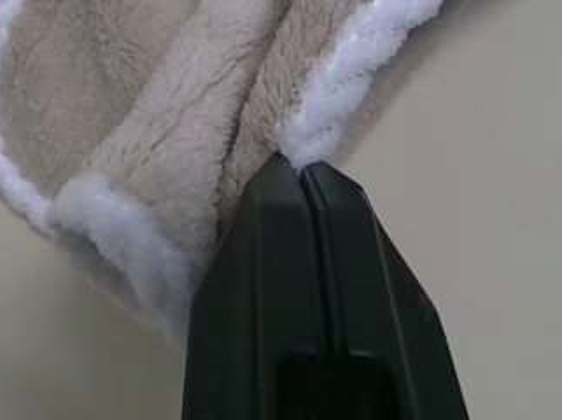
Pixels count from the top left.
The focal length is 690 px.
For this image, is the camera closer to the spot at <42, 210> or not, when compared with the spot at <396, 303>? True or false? false
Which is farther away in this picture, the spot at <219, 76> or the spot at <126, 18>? spot at <126, 18>
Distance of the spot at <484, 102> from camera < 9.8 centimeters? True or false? false
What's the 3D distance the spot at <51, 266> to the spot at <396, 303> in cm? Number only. 13.4
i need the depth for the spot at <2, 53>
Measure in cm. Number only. 18.4
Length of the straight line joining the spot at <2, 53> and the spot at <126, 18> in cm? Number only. 3.9
